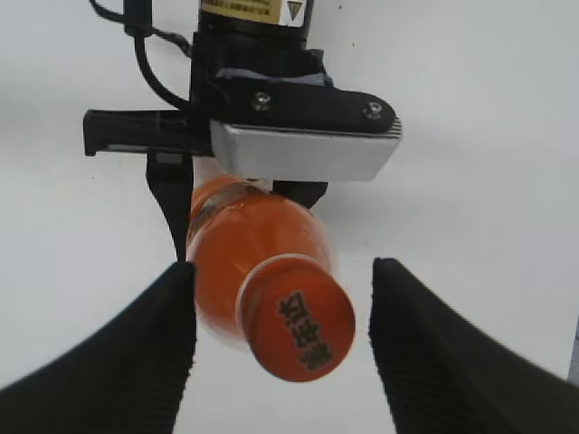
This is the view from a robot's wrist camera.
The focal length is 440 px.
<question>Give me the depth of the orange cap at <303, 330>. (Unit: inches) Digits only.</question>
<answer>4.5</answer>
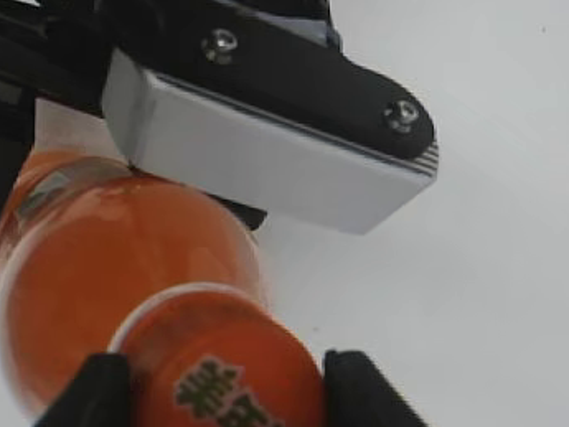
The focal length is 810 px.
<question>Give me the depth of the cap at <228, 422>. (Unit: inches) Digits only.</question>
<answer>4.2</answer>
